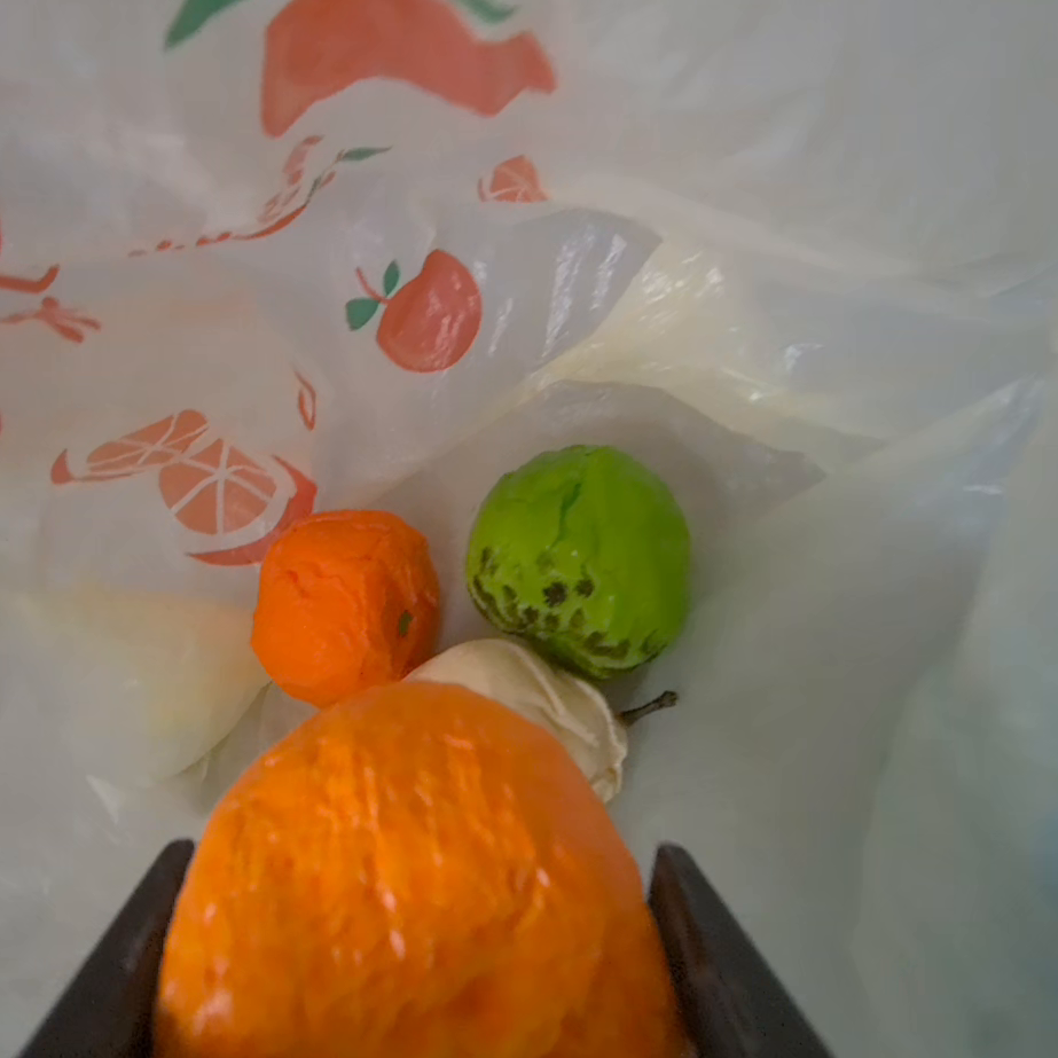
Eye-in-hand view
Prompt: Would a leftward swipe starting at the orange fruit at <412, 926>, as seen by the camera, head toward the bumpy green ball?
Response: No.

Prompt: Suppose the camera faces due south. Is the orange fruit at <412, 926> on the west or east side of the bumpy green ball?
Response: East.

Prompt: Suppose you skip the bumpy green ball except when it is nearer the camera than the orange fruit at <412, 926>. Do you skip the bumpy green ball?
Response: Yes.

